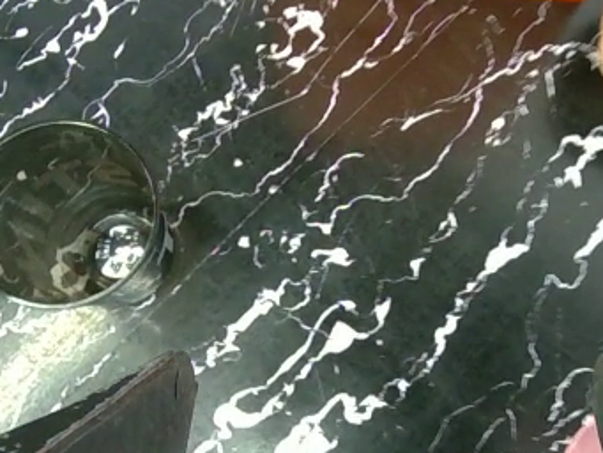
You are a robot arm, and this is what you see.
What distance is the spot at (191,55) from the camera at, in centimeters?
Roughly 44.9 cm from the viewpoint.

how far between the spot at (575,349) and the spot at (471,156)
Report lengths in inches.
The distance is about 5.3 in.

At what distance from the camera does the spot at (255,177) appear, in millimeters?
About 429 mm from the camera.

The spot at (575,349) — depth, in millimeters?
About 394 mm from the camera.

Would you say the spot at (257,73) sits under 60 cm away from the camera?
Yes

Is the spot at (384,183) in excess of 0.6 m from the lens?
No

